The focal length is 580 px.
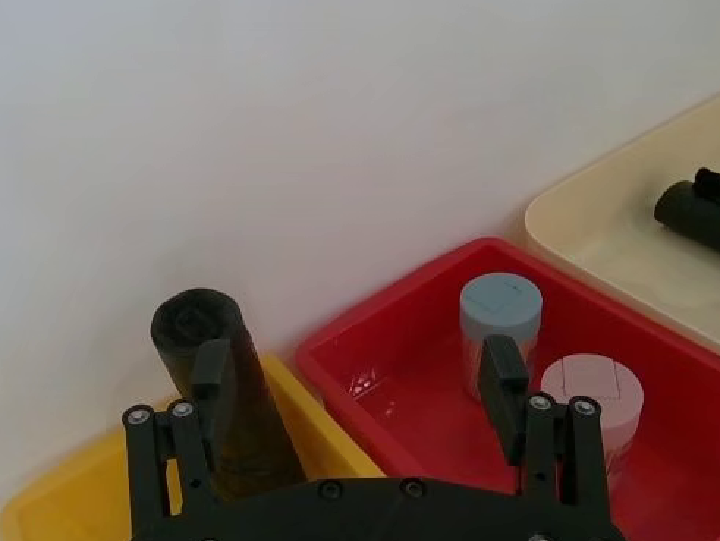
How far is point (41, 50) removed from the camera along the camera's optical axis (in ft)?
0.767

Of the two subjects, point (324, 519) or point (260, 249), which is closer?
point (324, 519)

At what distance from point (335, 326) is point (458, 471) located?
122 mm

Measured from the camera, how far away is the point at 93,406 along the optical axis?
1.059ft

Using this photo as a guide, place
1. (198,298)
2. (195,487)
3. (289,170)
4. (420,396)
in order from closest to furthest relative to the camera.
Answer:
(195,487), (198,298), (289,170), (420,396)

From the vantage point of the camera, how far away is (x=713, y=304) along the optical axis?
45.1 centimetres

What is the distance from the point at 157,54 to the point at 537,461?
0.759ft

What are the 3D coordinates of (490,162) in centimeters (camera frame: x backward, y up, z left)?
(-42.4, 7.8, -9.4)

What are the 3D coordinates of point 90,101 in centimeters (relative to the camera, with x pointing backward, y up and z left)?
(-25.3, 7.4, 11.9)

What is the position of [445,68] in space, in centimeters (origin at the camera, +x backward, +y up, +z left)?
(-36.2, 12.4, -5.2)

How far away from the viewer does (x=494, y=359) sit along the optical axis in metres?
0.164

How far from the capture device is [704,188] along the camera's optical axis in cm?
49.6

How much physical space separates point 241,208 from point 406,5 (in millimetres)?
145

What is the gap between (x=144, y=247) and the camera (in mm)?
298

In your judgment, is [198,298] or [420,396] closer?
[198,298]

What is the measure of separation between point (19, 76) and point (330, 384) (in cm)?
22.4

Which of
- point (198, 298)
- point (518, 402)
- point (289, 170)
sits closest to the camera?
point (518, 402)

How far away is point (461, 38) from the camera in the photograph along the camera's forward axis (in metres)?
0.359

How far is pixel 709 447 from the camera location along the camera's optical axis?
0.337 m

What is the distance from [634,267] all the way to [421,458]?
26.3 centimetres

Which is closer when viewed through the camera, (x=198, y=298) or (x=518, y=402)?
(x=518, y=402)

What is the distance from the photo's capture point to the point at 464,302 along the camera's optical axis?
36.5 cm

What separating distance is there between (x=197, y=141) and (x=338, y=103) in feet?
0.275
